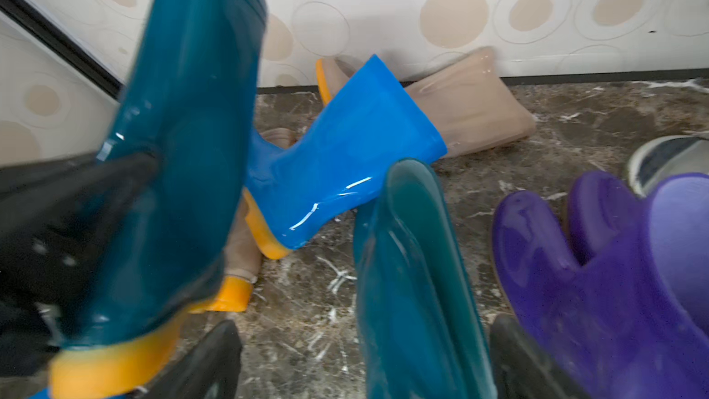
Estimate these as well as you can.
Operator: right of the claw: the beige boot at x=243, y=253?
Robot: nope
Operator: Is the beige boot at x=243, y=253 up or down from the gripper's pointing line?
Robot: down
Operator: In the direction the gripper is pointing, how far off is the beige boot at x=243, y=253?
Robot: 10.3 in
